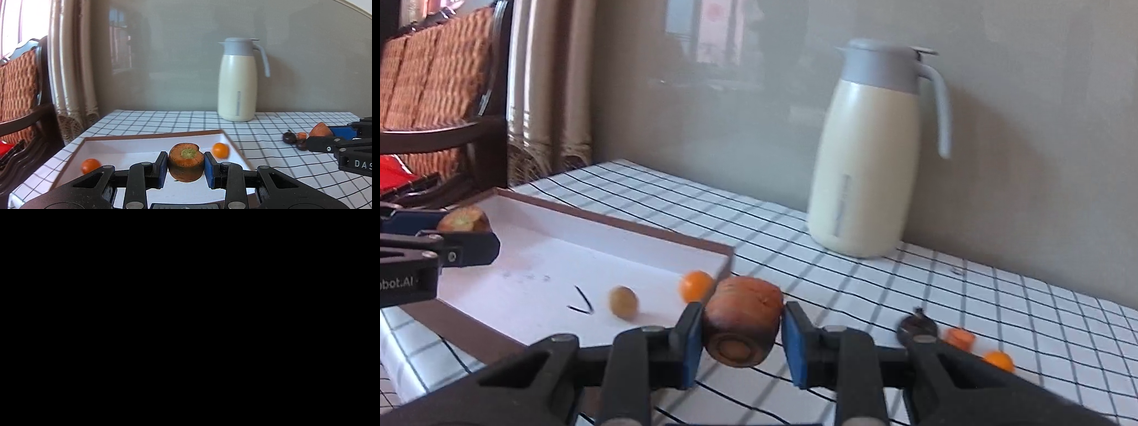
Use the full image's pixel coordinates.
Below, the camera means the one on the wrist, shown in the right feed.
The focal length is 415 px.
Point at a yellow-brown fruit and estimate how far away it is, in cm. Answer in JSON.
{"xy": [623, 301], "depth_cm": 34.6}
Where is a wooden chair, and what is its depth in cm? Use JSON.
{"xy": [438, 82], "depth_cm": 95.2}
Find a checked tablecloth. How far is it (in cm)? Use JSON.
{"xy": [1030, 335], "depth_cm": 37.3}
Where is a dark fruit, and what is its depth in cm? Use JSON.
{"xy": [917, 324], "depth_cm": 34.9}
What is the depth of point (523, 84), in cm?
74.7
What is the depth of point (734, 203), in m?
0.666
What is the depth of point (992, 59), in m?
0.480
